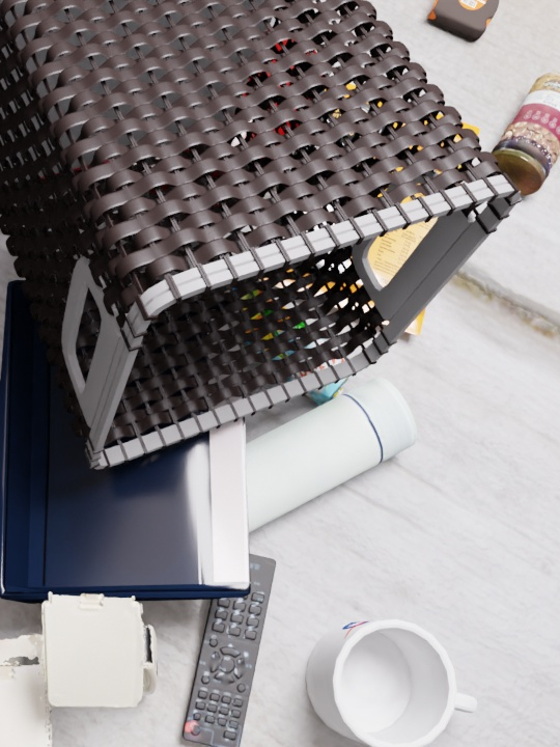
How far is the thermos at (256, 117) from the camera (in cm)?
84.0
